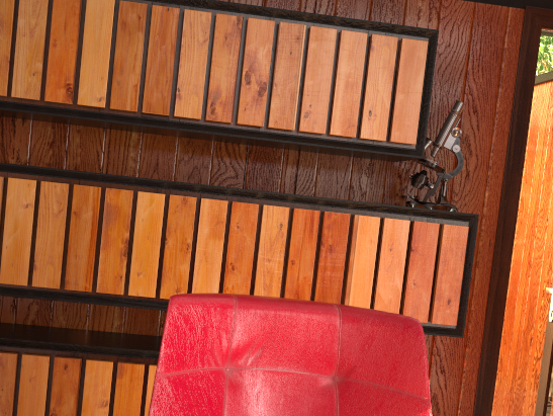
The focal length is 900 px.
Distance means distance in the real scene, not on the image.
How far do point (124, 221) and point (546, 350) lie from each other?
2.14 meters

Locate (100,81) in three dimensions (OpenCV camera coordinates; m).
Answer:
(-0.51, -0.37, 2.62)

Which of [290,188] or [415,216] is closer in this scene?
[415,216]

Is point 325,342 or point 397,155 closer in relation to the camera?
point 325,342

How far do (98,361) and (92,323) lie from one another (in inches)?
12.9

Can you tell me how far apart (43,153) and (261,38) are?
2.66 feet

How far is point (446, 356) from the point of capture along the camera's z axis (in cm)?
313

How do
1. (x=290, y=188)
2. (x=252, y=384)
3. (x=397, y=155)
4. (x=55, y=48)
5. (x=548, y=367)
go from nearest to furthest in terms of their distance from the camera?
(x=252, y=384)
(x=55, y=48)
(x=397, y=155)
(x=290, y=188)
(x=548, y=367)

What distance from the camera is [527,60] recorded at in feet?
10.3

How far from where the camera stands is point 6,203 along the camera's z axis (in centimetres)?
259

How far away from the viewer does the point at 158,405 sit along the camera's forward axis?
1.73 metres

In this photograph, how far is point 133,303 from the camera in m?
2.67

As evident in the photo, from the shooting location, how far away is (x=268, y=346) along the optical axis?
1962 millimetres

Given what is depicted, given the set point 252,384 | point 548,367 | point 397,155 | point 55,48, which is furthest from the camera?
point 548,367

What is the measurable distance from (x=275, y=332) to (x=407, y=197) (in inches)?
42.0

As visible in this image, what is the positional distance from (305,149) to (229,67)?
40cm

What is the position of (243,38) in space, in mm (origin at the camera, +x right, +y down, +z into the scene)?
(-101, -501, 2714)

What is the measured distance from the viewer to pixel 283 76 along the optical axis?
2.70 metres

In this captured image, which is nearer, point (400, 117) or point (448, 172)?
point (400, 117)

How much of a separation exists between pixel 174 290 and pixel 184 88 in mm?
598

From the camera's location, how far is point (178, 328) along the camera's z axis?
181 centimetres

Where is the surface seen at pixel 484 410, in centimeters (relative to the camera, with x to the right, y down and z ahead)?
(73, 71, 314)

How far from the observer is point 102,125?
278 centimetres
